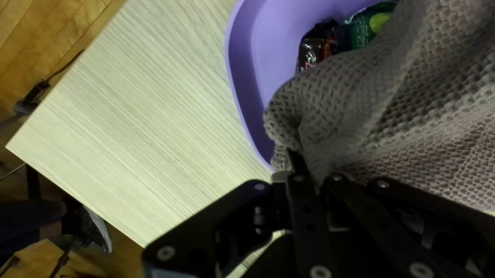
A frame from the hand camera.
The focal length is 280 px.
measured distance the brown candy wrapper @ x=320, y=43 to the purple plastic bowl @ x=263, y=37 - 2.0in
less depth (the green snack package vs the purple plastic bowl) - The green snack package
